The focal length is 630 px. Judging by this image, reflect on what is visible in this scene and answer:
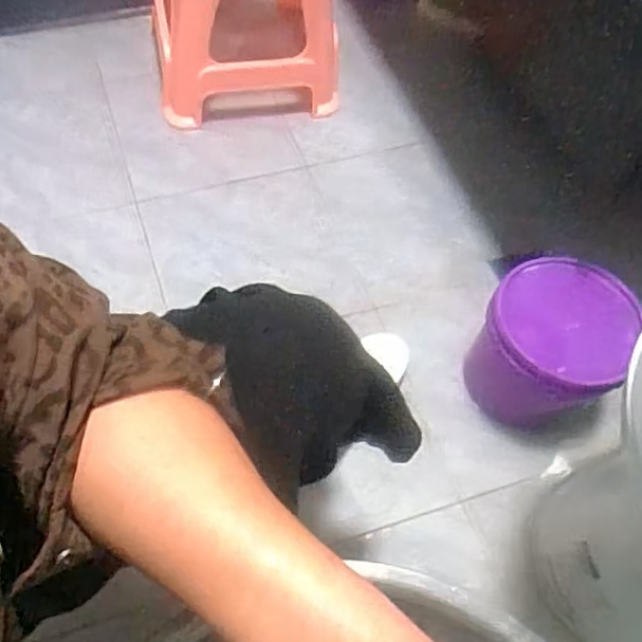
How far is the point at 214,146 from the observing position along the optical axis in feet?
3.499

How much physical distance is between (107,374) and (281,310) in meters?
0.154

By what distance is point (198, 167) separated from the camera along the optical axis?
1.058 m

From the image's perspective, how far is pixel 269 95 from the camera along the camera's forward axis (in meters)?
1.102

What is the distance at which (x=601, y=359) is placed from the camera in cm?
76.3

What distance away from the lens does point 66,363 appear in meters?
0.283

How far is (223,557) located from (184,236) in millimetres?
799

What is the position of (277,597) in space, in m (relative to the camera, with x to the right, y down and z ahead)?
(-0.020, 0.120, 0.277)

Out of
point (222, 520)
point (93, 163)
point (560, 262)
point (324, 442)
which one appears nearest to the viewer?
point (222, 520)

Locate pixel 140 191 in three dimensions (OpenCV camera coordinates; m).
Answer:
(-0.312, -0.221, 1.047)

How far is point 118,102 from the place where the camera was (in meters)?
1.077

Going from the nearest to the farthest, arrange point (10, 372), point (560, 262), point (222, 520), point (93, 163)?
point (10, 372), point (222, 520), point (560, 262), point (93, 163)

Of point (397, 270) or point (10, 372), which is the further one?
point (397, 270)

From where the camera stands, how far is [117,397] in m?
0.302

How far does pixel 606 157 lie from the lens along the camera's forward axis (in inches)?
42.35

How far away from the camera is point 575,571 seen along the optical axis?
74.0cm

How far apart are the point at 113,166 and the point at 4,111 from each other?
0.813 feet

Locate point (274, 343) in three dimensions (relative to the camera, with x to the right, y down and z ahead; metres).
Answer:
(-0.035, 0.015, 0.444)

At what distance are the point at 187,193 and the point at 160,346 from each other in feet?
2.541

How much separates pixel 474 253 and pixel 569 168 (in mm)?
224

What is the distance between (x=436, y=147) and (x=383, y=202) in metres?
0.181

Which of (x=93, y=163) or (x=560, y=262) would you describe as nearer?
(x=560, y=262)
